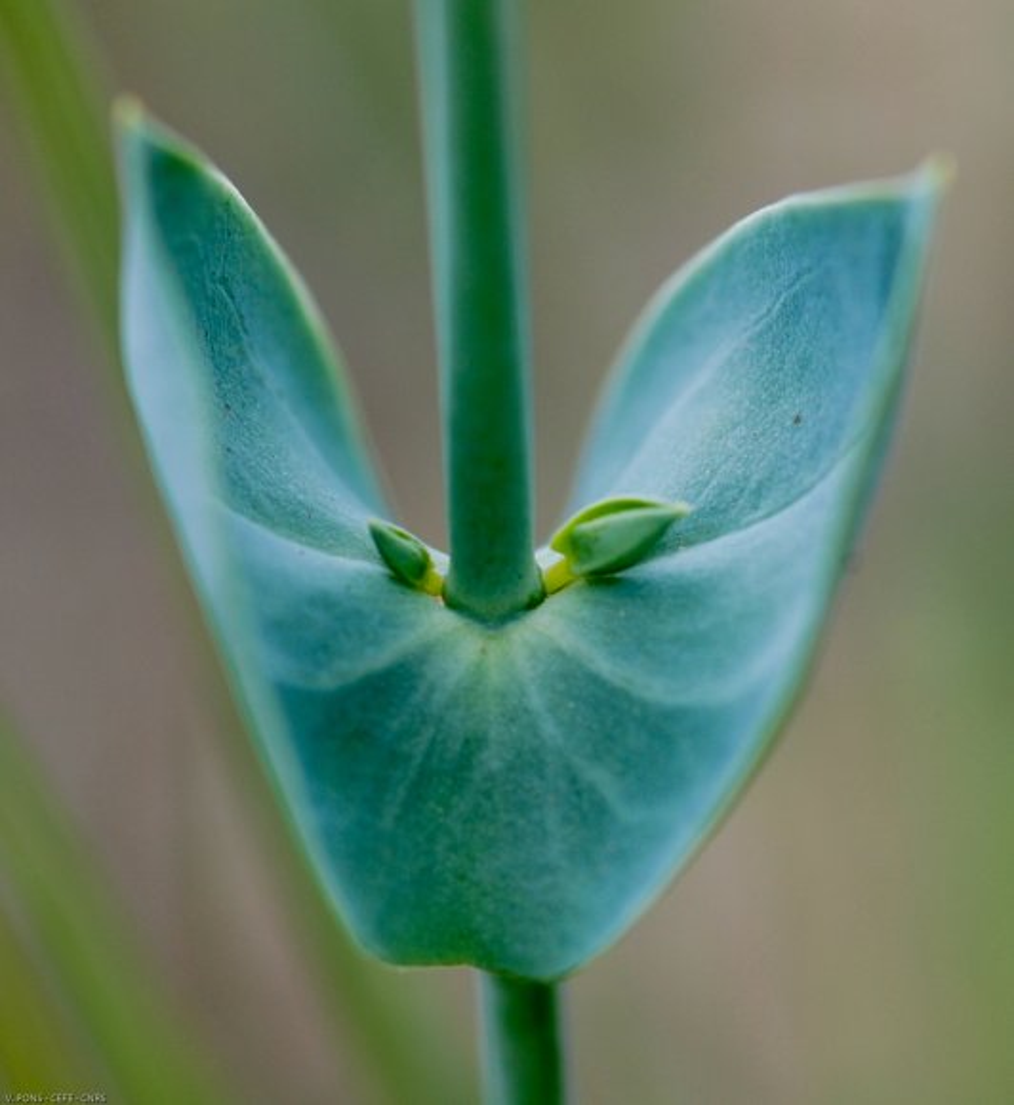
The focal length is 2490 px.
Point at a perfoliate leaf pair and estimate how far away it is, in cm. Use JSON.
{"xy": [628, 616], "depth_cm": 7.9}
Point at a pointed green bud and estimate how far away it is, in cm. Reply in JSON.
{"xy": [610, 538], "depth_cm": 8.0}
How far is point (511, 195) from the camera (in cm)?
7.4
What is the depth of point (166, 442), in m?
0.066
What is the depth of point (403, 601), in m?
0.080
